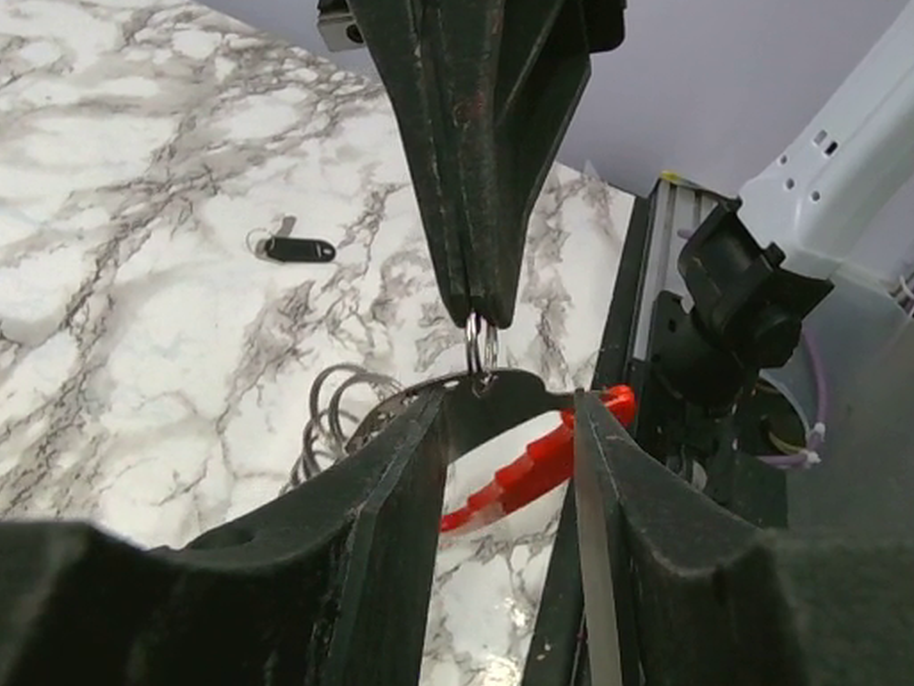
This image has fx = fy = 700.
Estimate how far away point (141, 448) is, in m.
0.35
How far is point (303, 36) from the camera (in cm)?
72.3
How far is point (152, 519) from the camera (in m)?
0.33
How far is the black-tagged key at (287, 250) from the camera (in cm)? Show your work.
Physical size: about 4.8 cm
Endpoints: (262, 250), (334, 250)
Apparent size = 334 - 262 = 72 px
Depth = focal length * physical size / apparent size = 700 * 4.8 / 72 = 46.7 cm
